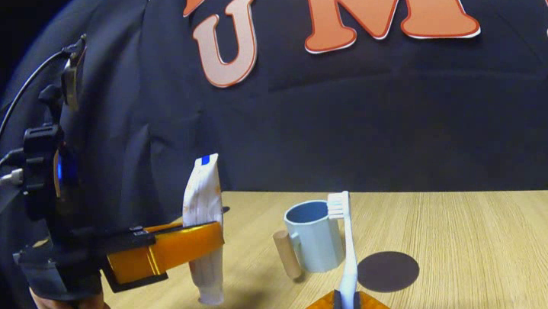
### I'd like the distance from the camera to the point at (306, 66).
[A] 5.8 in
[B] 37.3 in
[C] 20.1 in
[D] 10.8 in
[C] 20.1 in

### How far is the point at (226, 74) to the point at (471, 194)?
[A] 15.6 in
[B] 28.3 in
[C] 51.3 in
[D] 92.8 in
[B] 28.3 in

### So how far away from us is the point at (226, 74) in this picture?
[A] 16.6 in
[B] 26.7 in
[B] 26.7 in

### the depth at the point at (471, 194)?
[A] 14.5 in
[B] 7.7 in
[A] 14.5 in

